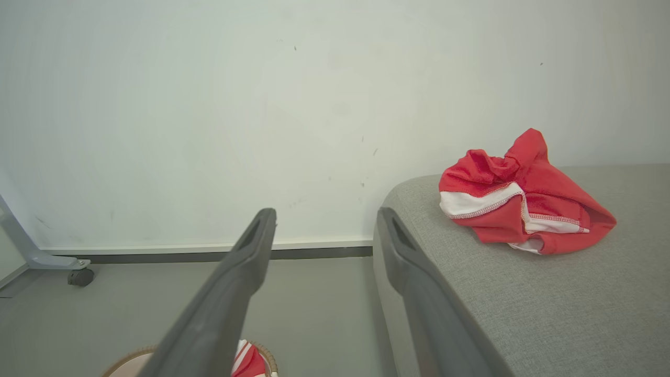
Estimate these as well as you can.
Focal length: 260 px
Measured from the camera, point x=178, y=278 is 0.799 m away.
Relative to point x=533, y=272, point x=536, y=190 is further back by 0.056 m.
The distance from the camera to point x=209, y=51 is 0.570 m.
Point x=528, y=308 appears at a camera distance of 0.251 m.
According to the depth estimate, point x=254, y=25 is 0.546 m from the camera.
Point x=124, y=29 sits 0.548 m from the camera.
